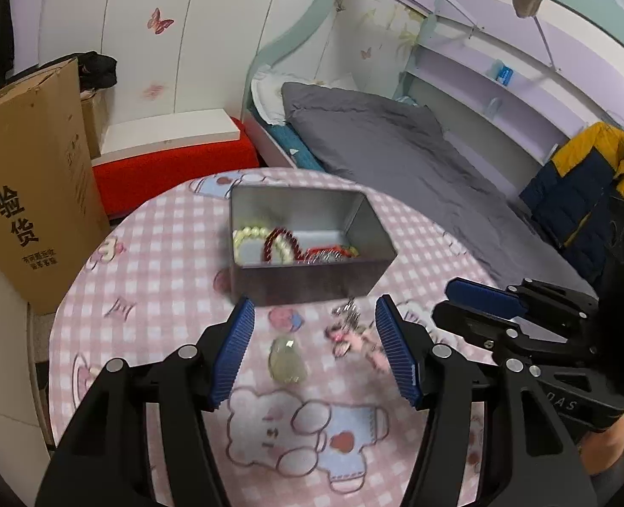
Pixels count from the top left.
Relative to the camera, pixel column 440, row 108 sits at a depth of 57.4 in.
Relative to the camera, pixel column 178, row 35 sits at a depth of 29.5 in.
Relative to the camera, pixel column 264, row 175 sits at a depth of 13.9 in.
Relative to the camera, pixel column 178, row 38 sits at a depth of 30.1 in.
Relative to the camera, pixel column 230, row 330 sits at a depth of 3.6 in.
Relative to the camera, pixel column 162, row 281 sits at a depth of 8.6 in.
